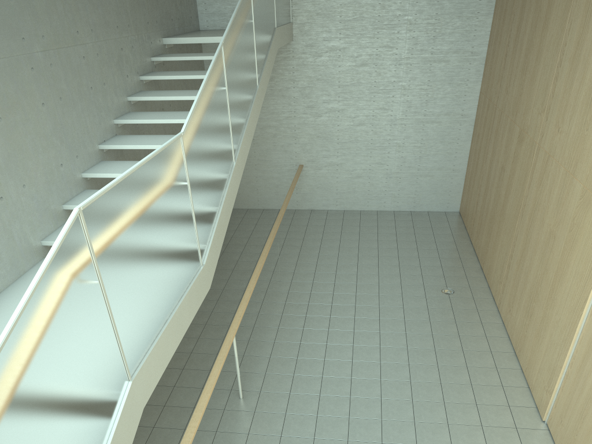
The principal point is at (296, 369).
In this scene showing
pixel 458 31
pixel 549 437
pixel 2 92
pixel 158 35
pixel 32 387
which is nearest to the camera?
pixel 32 387

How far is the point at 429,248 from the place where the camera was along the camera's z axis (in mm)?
8158

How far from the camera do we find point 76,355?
2298 millimetres

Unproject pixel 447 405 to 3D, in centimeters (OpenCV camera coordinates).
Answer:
(156, 38, 505)

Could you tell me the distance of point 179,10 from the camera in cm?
728

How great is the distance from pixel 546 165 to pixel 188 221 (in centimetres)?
380

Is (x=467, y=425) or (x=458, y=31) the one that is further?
(x=458, y=31)

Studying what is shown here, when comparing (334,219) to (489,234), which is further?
(334,219)

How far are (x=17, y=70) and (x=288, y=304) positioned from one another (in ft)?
12.7

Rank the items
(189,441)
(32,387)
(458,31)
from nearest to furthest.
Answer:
(32,387) → (189,441) → (458,31)

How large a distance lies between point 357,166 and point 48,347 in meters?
8.31

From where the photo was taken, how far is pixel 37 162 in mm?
4298

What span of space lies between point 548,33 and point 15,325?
603 cm

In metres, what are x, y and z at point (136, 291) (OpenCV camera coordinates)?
(-0.94, -0.46, 2.89)

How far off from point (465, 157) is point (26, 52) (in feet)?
23.8

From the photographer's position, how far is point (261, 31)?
5.80 m

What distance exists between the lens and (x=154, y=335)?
3180 mm

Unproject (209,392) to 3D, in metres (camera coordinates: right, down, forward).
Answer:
(-0.70, 0.19, 3.99)

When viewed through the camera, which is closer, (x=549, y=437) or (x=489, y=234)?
(x=549, y=437)

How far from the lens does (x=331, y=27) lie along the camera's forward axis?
7952 mm

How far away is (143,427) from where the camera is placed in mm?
4923

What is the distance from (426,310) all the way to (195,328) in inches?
121

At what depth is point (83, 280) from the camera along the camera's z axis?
232cm
